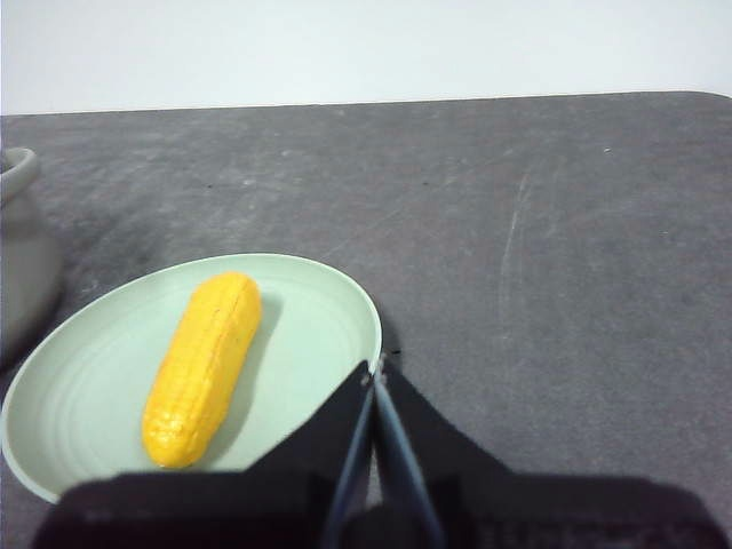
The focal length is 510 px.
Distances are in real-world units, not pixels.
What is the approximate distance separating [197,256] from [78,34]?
0.542 metres

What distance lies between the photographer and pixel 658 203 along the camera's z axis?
0.444 meters

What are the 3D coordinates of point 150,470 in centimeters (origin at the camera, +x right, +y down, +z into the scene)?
(-10.9, 9.6, 25.0)

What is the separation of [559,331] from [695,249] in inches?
5.79

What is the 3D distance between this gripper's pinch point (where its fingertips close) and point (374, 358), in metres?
0.139

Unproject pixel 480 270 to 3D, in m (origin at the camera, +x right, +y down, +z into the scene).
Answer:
(0.078, -0.002, 0.379)

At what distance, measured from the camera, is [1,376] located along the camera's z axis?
12.44 inches

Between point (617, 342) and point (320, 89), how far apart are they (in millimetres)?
591

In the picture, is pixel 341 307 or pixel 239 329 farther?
pixel 341 307

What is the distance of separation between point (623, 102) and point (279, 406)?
0.626 metres

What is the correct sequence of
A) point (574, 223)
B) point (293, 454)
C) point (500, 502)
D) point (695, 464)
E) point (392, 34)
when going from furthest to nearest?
point (392, 34), point (574, 223), point (695, 464), point (293, 454), point (500, 502)

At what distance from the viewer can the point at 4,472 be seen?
261 mm

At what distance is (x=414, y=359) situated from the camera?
1.008ft

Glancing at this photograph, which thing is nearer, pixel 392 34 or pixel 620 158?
pixel 620 158

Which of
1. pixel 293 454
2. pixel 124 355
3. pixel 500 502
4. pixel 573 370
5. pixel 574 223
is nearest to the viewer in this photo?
pixel 500 502

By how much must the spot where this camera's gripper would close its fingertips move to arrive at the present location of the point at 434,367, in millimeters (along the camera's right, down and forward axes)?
(34, 30, 167)

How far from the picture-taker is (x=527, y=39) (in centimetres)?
68.8

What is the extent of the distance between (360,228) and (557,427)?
243mm

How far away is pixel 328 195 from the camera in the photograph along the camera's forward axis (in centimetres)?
50.7

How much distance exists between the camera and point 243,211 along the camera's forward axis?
491 mm

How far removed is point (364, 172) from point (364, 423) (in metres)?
0.465

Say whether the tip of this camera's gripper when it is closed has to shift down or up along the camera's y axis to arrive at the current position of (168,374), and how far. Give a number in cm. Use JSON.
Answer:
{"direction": "down", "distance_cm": 2.4}

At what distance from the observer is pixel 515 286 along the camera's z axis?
1.179 feet

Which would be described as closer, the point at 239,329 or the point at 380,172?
the point at 239,329

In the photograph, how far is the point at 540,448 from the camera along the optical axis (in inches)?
9.85

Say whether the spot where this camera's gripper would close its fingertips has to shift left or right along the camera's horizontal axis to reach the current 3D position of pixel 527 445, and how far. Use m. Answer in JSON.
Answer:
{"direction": "right", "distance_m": 0.074}

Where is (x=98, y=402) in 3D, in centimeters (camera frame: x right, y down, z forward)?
(-15.5, 7.3, 29.1)
